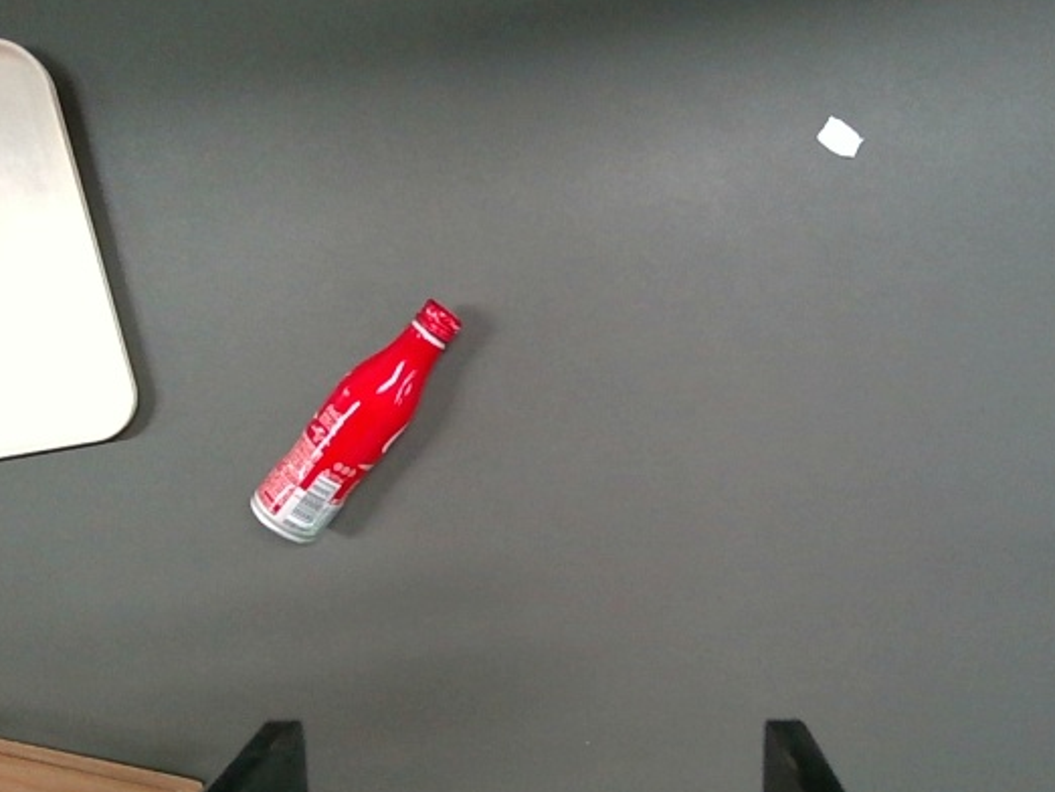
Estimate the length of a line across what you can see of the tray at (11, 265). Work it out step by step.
True size ≈ 27.2 cm
Opposite edges: (28, 53), (28, 453)
Size in pixels = 453 - 53 = 400 px
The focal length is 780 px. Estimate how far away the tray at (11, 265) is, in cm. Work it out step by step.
Distance = focal length × true size / size in pixels = 780 × 27.2 / 400 = 53.0 cm
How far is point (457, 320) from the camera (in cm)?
53.0
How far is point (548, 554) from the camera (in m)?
0.574
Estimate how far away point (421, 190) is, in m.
0.538
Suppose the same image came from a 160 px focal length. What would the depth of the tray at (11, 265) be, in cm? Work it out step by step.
Distance = focal length × true size / size in pixels = 160 × 27.2 / 400 = 10.9 cm
